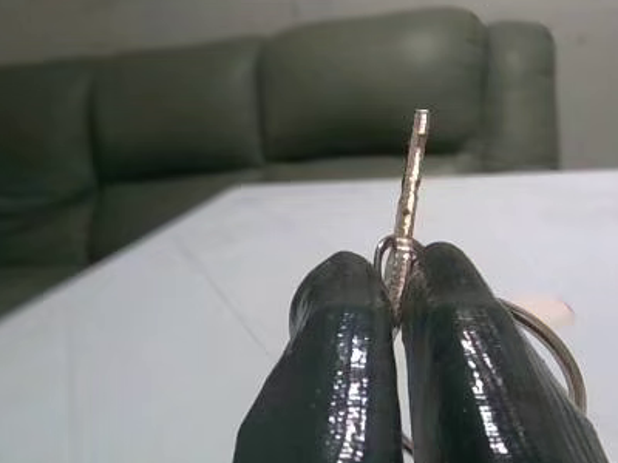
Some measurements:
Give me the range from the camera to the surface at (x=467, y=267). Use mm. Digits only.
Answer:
89
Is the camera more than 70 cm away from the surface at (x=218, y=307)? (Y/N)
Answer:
N
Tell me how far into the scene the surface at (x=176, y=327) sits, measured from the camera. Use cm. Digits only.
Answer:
41.5
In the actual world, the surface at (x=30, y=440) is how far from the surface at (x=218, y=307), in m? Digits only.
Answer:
0.162
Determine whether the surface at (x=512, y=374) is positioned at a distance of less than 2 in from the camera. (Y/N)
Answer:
N
